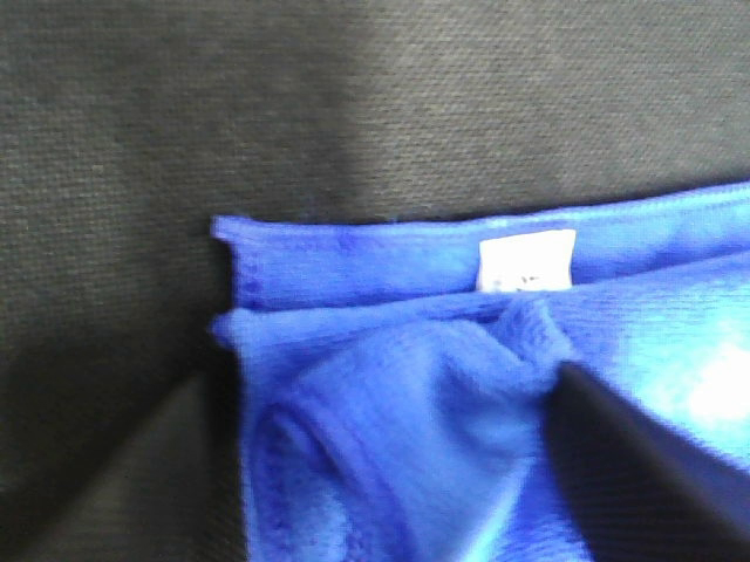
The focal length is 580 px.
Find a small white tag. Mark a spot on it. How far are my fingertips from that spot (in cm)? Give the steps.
Where the fingertips would meet: pixel (372, 407), depth ≈ 12.1 cm
Small white tag: pixel (527, 261), depth ≈ 13.3 cm
Forward = object depth - fingertip depth = 13.3 - 12.1 = 1.2 cm
Right of the fingertips ≈ 3.6 cm
Down from the fingertips ≈ -3.0 cm
Distance = √(forward² + right² + down²) = √(1.2² + 3.6² + (-3.0)²) = 4.8 cm
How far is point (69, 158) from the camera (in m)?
0.10
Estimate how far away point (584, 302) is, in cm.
13.0
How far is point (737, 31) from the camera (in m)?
0.14
